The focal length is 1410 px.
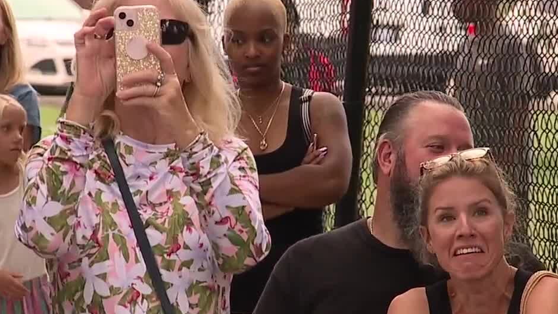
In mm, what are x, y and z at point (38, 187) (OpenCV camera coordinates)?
(-566, 71, 3306)

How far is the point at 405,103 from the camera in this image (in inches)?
154

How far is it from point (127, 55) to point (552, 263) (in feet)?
6.66

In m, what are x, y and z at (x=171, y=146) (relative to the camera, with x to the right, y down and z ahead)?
(-0.26, -0.03, 3.37)

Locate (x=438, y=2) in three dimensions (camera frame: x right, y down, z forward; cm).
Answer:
(64, -62, 567)

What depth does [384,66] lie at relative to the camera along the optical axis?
5.93m

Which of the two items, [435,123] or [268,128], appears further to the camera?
[268,128]

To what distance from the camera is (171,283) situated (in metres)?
3.26

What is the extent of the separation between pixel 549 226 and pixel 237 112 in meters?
1.57

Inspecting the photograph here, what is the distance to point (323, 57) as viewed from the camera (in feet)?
21.2

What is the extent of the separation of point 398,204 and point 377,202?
98 mm

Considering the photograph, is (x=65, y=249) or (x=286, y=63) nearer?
(x=65, y=249)

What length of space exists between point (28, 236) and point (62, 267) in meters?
0.11

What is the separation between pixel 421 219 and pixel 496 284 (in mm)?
253

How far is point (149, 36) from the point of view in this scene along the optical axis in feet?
10.9

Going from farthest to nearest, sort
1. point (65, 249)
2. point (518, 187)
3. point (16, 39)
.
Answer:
point (16, 39) > point (518, 187) > point (65, 249)

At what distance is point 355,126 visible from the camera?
230 inches

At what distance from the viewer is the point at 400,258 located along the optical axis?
3.70m

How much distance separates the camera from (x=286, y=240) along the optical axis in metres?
5.07

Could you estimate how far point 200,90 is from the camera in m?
3.55

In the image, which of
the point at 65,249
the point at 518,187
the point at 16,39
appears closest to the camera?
the point at 65,249

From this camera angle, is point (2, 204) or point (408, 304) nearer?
point (408, 304)

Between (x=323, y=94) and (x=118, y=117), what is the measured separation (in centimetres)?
182
